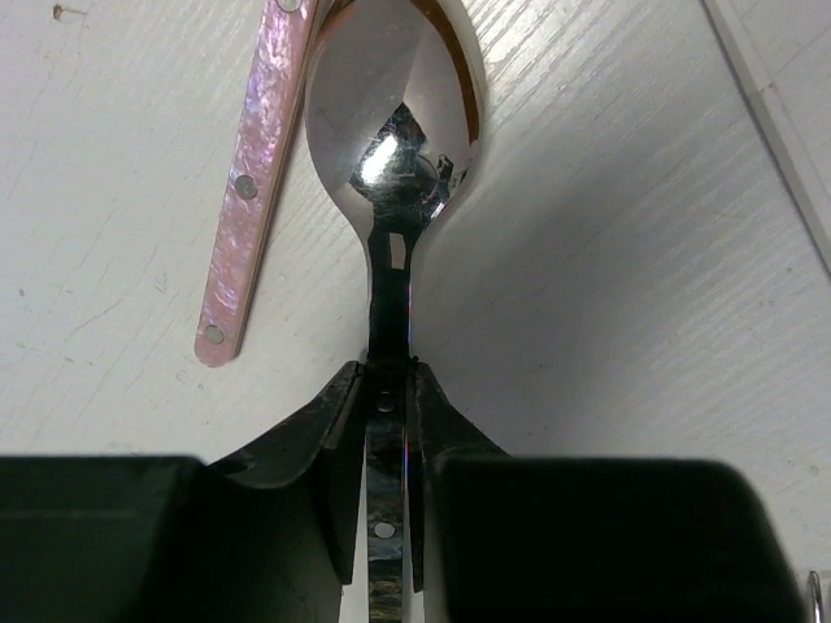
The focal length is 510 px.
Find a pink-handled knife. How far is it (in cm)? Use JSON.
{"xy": [287, 26], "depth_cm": 12.1}
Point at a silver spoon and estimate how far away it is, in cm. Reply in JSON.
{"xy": [394, 96], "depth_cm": 11.9}
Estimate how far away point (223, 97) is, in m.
0.135
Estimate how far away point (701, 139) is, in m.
0.119
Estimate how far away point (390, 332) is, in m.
0.139
